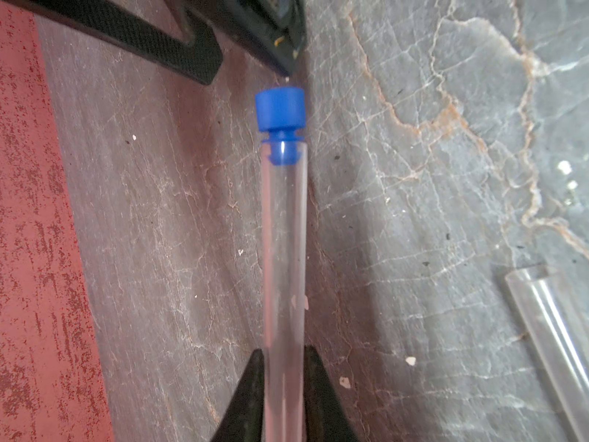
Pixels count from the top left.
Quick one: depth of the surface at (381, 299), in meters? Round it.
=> Roughly 0.13 m from the viewpoint.
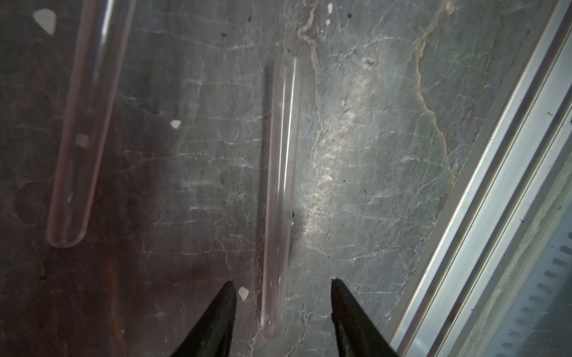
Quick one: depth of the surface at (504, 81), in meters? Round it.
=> Roughly 0.12 m from the viewpoint.
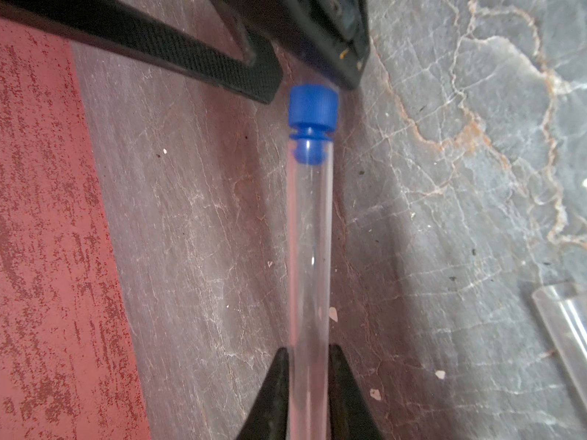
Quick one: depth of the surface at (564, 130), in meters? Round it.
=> Roughly 0.08 m from the viewpoint.
